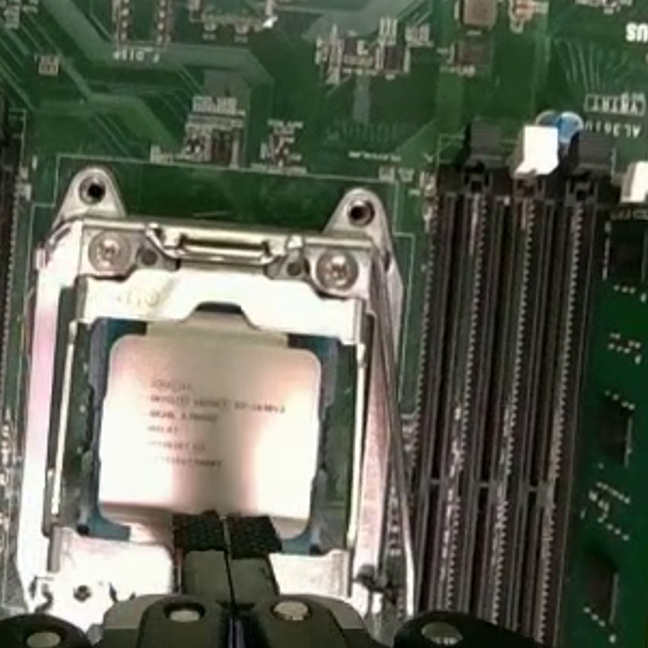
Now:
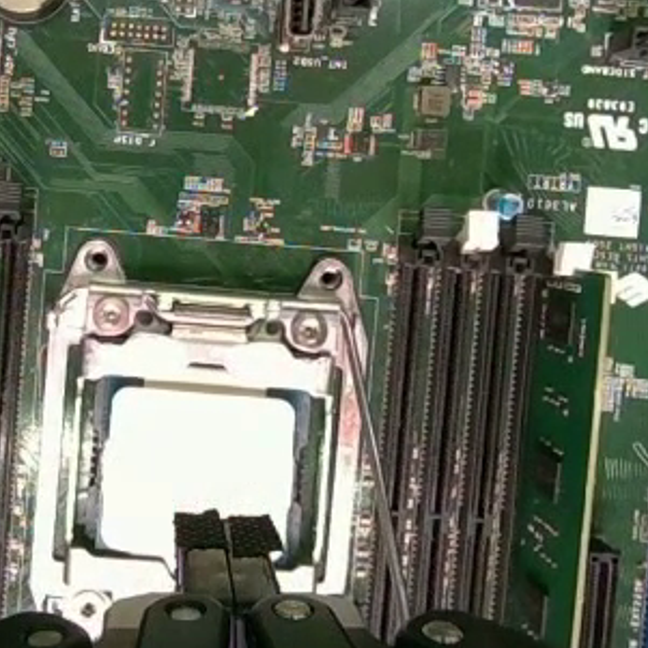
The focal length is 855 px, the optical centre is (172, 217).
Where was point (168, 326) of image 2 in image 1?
[175, 264]
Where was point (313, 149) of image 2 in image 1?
[339, 65]
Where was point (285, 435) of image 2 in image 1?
[309, 391]
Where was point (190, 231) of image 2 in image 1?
[199, 159]
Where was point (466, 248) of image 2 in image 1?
[519, 171]
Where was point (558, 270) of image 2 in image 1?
[627, 196]
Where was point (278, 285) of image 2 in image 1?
[301, 220]
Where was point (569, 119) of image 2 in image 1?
[632, 31]
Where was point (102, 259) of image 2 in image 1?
[98, 190]
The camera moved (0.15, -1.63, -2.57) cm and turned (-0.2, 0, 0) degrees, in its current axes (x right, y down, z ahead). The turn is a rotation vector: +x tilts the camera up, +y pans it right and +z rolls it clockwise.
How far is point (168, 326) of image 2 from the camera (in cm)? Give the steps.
Same point in image 1: (175, 264)
Lens distortion: small
With the camera's turn undone = (175, 264) rotated by (0.2, 0, 0) degrees = (175, 261)
Shift in y = 261 − 326 = -65 px
Pixels from centre = 261 − 217 = 44 px
Depth = (focal length × move down − pixels from centre × move ahead) ÷ shift = (855 × (-1.63) − 44 × (-2.57)) ÷ (-65) = (-1393.65 − (-113.08)) ÷ (-65) = -1280.57 ÷ (-65) = 19.7 cm
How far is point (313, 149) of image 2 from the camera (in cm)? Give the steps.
Same point in image 1: (339, 65)
Lens distortion: small
With the camera's turn undone = (339, 65) rotated by (0.2, 0, 0) degrees = (339, 62)
Shift in y = 62 − 149 = -87 px
Pixels from centre = 62 − 217 = -155 px
Depth = (focal length × move down − pixels from centre × move ahead) ÷ shift = (855 × (-1.63) − (-155) × (-2.57)) ÷ (-87) = (-1393.65 − 398.35) ÷ (-87) = -1792 ÷ (-87) = 20.6 cm
